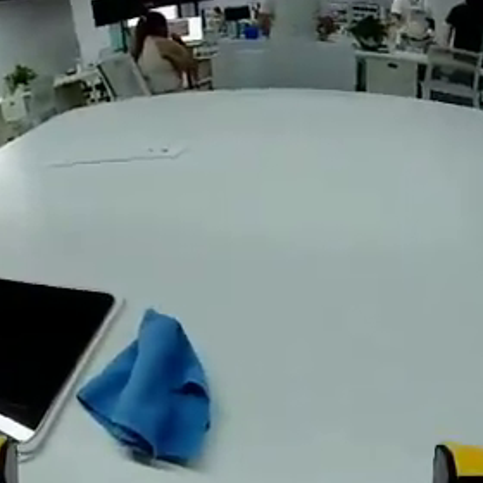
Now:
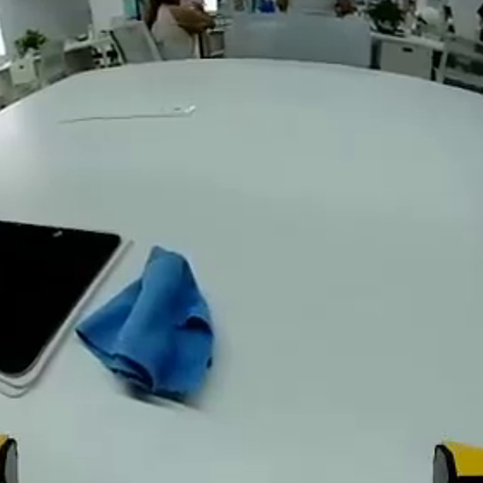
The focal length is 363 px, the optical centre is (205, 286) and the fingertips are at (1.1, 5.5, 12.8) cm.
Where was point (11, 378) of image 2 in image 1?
[17, 444]
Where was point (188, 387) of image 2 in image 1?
[188, 451]
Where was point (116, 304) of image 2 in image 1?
[114, 370]
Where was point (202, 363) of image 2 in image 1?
[200, 426]
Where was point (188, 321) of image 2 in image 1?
[185, 386]
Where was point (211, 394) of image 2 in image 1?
[210, 456]
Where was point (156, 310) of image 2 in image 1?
[152, 377]
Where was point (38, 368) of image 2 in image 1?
[43, 433]
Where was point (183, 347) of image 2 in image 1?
[181, 411]
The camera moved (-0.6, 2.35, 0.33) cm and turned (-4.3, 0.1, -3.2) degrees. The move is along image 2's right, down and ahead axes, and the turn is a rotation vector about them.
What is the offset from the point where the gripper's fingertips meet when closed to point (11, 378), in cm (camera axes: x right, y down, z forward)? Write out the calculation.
Same point in image 1: (17, 444)
Lens distortion: too large to triangulate
Depth ≈ 21.5 cm
Right of the camera ≈ -13.1 cm
Down from the camera ≈ 6.3 cm
From the fingertips = (right, down, depth) - fingertips = (-13.1, 6.3, 21.5) - (1.1, 5.5, 12.8) = (-14.2, 0.8, 8.7) cm
If I closed now, would that point be between the fingertips? no
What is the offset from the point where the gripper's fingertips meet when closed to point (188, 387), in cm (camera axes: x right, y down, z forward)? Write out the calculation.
Same point in image 1: (188, 451)
Lens distortion: too large to triangulate
Depth ≈ 20.1 cm
Right of the camera ≈ -0.9 cm
Down from the camera ≈ 5.8 cm
From the fingertips = (right, down, depth) - fingertips = (-0.9, 5.8, 20.1) - (1.1, 5.5, 12.8) = (-2.0, 0.3, 7.3) cm
If I closed now, would that point be between the fingertips? no
